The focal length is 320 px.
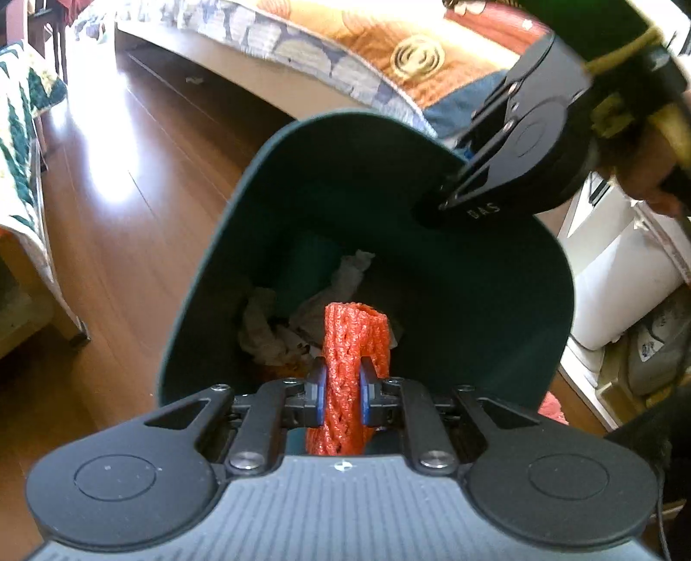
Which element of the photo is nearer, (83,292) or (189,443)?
(189,443)

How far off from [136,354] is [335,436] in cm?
39.5

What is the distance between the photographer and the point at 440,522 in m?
0.043

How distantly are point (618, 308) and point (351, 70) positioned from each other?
66.3cm

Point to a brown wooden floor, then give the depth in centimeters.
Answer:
(129, 194), 54.0 centimeters

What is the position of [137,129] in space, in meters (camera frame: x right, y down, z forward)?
(-0.563, -0.433, 0.669)

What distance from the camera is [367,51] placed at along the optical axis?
36.1 cm

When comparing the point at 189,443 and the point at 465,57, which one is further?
the point at 465,57

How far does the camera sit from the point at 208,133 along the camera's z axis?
71.2cm

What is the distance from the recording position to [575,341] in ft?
1.957

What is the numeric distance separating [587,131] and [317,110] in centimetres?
50.6

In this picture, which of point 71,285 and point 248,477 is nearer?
point 248,477

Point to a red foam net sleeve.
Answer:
(352, 345)

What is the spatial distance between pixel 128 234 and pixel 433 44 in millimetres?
583

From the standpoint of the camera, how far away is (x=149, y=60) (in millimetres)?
980

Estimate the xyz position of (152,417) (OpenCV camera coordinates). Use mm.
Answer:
(-52, 36, 72)

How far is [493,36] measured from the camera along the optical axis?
3.156ft

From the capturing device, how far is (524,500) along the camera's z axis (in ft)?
0.141

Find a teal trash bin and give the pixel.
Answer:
[242,225]

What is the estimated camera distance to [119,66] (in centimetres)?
92.7
